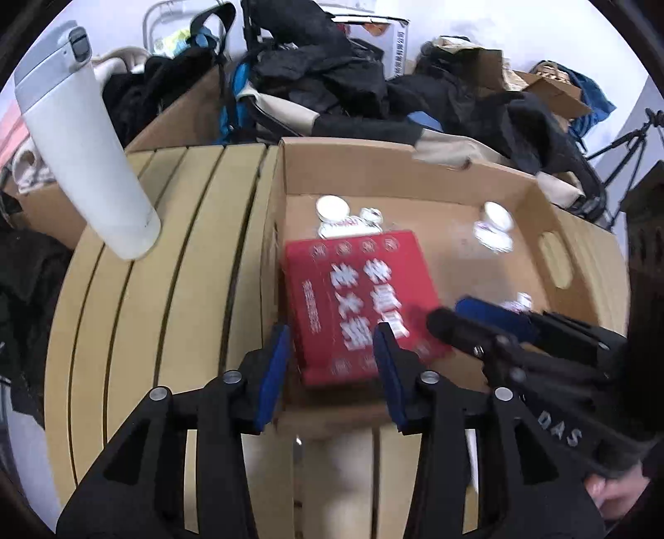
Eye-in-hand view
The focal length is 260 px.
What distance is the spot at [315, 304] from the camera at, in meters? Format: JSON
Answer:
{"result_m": 0.164}
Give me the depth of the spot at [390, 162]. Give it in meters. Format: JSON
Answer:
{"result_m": 0.224}
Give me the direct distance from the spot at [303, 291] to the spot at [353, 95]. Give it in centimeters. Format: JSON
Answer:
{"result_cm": 33.3}
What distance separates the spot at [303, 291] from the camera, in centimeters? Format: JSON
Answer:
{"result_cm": 16.7}
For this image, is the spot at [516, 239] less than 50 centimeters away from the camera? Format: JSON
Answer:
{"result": true}
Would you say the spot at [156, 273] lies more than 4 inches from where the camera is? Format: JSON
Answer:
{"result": true}
